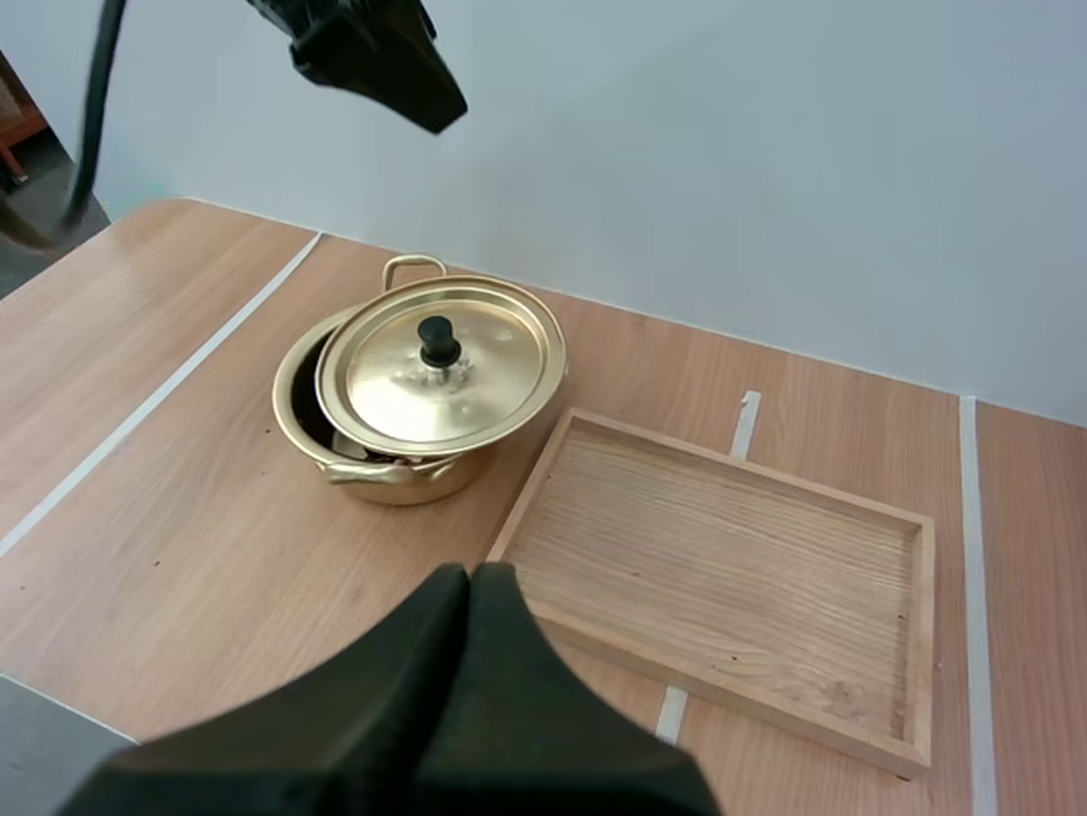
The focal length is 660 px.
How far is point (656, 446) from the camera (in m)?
0.480
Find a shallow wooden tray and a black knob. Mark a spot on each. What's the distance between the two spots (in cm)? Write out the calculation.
Shallow wooden tray: pixel (765, 590), depth ≈ 41.7 cm
Black knob: pixel (439, 352), depth ≈ 44.5 cm
Gap across the image ≈ 26.0 cm
Depth gap = 44.5 − 41.7 = 2.8 cm
Straight-line distance = √(gap across the image² + depth gap²) = √(26.0² + 2.8²) = 26.2 cm
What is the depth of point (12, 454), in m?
0.492
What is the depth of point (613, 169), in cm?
50.7
